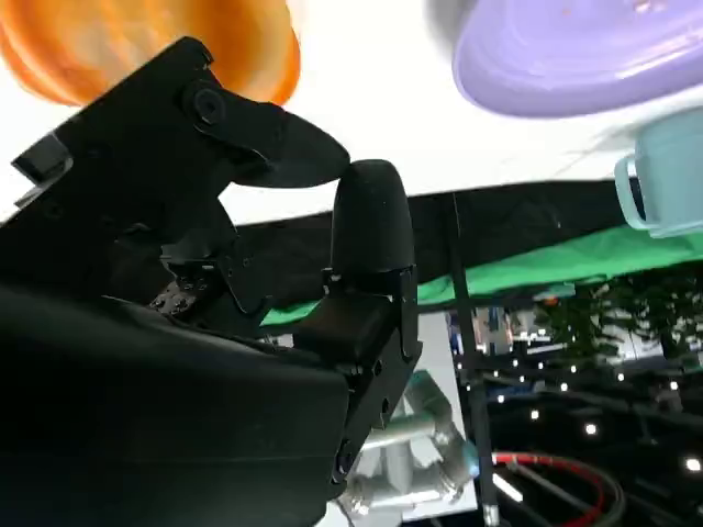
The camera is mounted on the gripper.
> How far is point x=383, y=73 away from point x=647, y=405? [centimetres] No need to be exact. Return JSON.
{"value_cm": 532}
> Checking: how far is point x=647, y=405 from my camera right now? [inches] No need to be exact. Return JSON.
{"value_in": 171}
